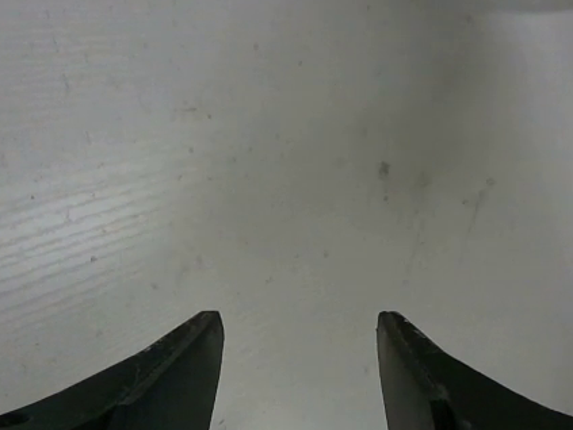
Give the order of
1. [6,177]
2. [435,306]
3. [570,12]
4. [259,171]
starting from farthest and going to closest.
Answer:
[570,12]
[435,306]
[259,171]
[6,177]

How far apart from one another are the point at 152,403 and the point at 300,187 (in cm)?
19.2

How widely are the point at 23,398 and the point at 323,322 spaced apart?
0.13 m

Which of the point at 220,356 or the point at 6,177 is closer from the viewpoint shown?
the point at 220,356

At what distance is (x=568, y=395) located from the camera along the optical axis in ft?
1.14

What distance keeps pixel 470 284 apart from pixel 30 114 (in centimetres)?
25.5

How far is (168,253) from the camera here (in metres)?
0.23

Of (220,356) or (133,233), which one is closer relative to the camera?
(220,356)

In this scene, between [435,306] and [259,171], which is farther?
[435,306]

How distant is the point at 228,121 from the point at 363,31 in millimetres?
125

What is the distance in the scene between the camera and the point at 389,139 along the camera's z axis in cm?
31.9

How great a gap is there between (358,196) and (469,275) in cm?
9.5

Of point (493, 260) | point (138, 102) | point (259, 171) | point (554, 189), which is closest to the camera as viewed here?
point (138, 102)

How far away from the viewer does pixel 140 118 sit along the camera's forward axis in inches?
9.36

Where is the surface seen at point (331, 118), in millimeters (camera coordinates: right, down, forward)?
(25, -53, 298)

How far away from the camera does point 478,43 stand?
40.2cm

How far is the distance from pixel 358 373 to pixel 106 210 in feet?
0.47

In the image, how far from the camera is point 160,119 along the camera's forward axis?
0.24 metres

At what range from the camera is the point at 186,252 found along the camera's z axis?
230mm

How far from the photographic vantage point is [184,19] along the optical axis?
0.871 feet

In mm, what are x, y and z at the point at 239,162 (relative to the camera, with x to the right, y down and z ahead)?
(-22, -24, 258)

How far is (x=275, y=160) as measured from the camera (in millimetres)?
270

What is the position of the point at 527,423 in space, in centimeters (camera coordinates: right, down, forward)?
(3.2, 2.7, 6.5)
